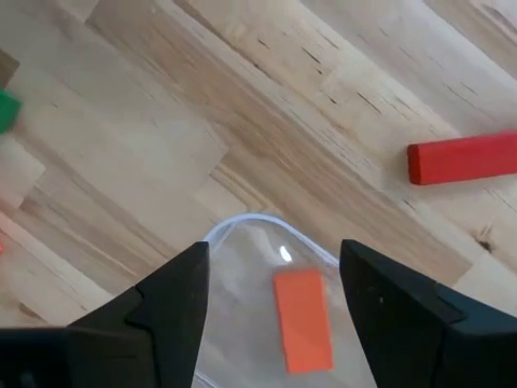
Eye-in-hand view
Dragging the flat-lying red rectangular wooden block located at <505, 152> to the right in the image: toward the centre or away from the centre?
away from the centre
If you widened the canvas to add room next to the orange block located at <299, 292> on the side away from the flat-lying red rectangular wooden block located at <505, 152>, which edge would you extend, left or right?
left
